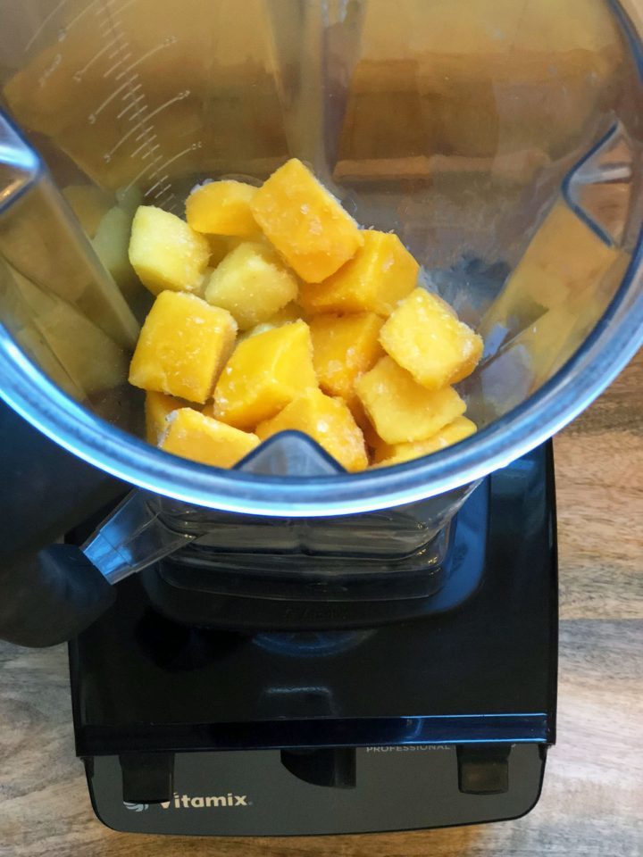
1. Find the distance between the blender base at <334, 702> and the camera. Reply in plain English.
In this image, the depth of the blender base at <334, 702> is roughly 52.7 centimetres.
